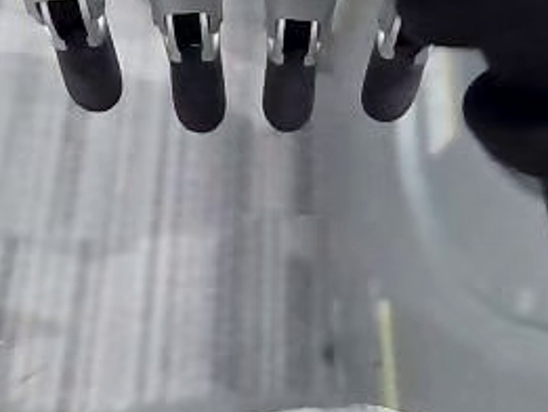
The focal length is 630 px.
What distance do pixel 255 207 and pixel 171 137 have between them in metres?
0.120

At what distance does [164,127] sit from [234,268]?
0.177 meters

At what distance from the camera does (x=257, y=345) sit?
0.626m

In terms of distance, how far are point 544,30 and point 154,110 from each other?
686mm

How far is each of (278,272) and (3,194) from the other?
0.283 metres

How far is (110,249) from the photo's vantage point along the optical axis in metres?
0.642

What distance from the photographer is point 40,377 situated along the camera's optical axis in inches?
23.03

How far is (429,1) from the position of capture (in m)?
0.063

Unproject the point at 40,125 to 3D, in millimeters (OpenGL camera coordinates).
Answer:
(-242, 85, -683)

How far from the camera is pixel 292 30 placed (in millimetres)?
144

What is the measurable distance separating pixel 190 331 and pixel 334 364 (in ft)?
0.483

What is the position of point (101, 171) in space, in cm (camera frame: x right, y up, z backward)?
(-17.8, 3.6, -67.4)

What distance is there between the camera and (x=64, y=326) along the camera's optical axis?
1.985 feet

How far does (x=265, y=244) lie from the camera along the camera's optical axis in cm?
67.0

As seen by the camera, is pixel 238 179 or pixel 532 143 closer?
pixel 532 143

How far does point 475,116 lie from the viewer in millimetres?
64

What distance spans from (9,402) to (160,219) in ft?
0.703

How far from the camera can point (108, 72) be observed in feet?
0.529

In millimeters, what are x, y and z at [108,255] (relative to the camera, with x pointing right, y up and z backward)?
(-163, -49, -639)
